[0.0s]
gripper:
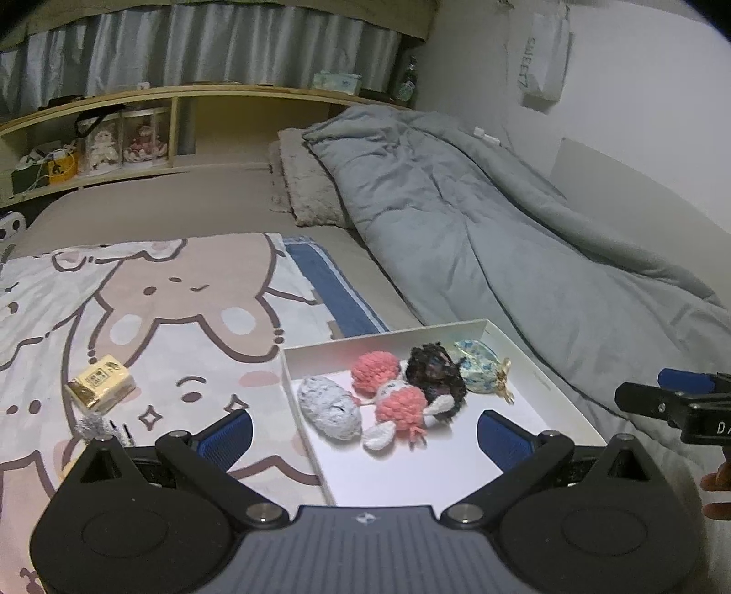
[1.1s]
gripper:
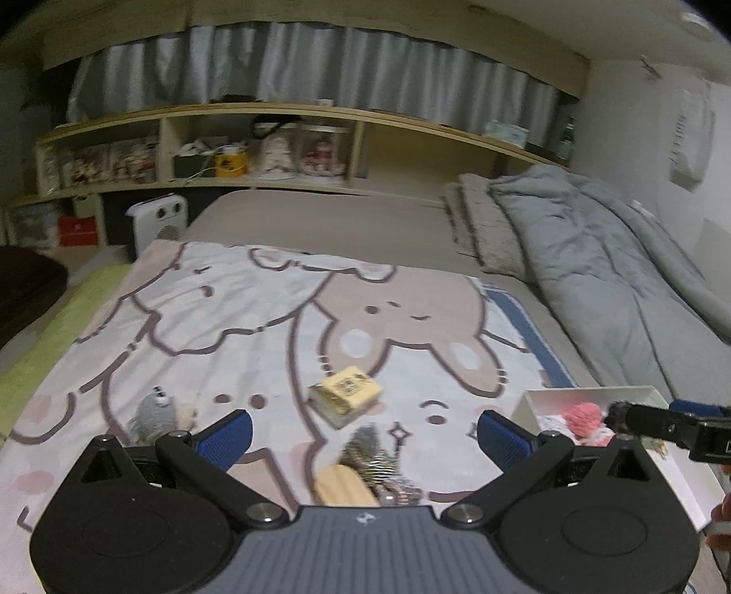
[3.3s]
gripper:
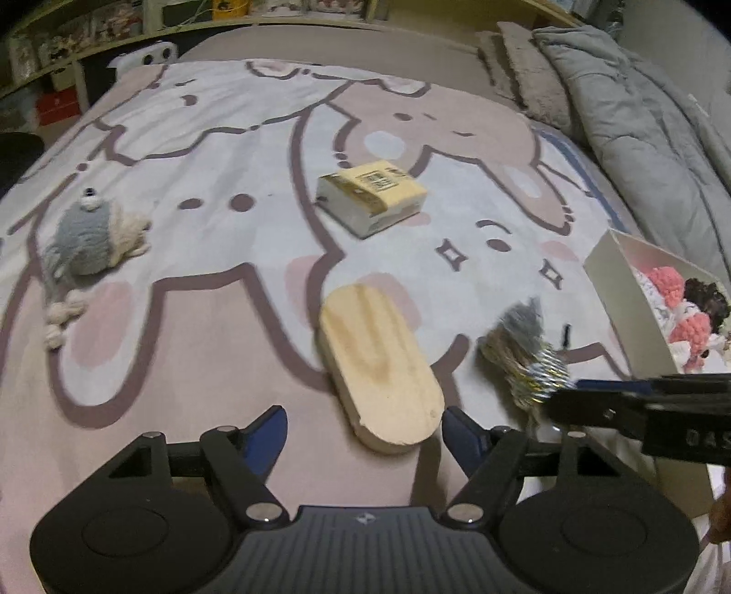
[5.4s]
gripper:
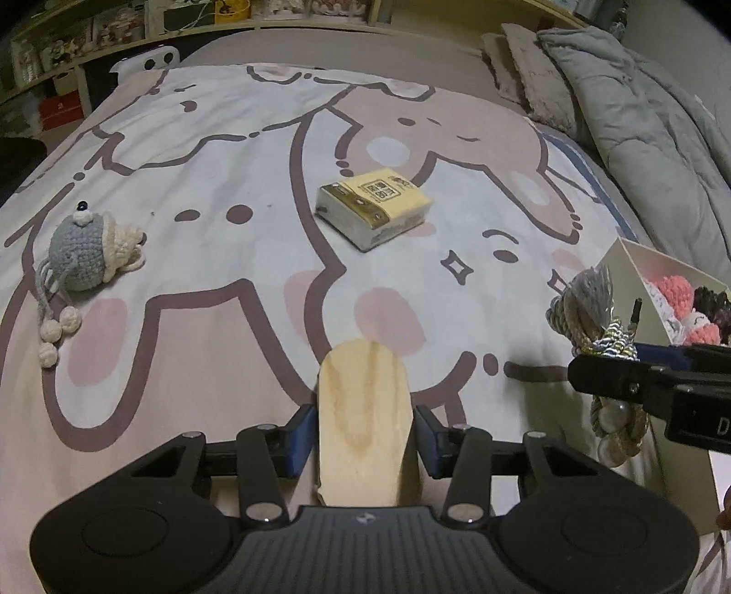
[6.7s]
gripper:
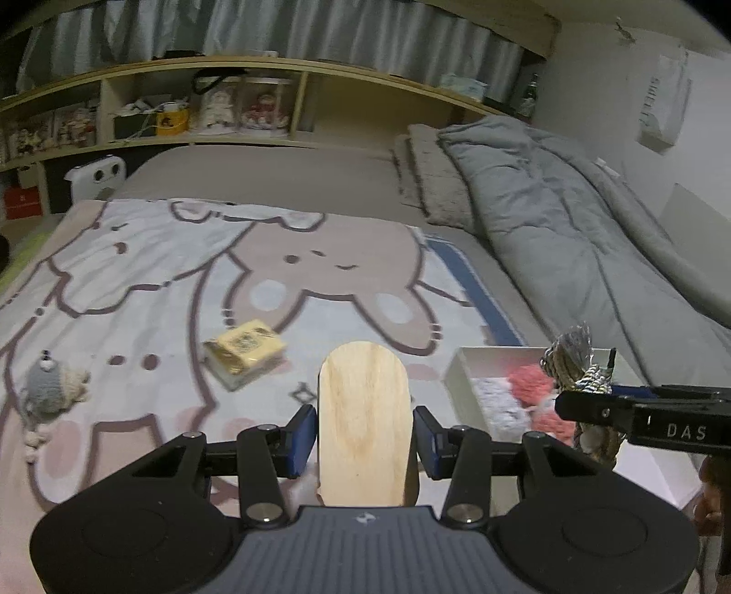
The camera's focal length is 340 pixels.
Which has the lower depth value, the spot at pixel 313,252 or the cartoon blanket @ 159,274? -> the cartoon blanket @ 159,274
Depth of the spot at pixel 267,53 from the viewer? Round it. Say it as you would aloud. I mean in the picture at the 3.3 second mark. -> nineteen inches
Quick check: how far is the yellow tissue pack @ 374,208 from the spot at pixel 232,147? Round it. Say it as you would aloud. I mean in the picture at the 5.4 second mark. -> seven inches
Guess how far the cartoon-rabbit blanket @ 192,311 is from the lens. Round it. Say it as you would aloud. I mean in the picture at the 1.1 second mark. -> nineteen inches
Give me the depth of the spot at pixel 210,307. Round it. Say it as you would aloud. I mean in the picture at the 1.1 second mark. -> nineteen inches
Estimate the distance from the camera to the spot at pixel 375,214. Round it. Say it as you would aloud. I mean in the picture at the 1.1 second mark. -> forty inches
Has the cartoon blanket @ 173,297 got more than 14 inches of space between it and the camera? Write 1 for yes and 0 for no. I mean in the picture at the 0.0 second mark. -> 1
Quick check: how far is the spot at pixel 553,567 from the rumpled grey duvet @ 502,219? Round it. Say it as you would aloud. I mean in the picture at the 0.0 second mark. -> twenty-eight inches
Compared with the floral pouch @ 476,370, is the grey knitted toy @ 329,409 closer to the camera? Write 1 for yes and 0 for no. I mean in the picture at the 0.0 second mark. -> 1
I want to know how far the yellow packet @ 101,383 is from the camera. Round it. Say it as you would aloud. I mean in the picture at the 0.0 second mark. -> eleven inches
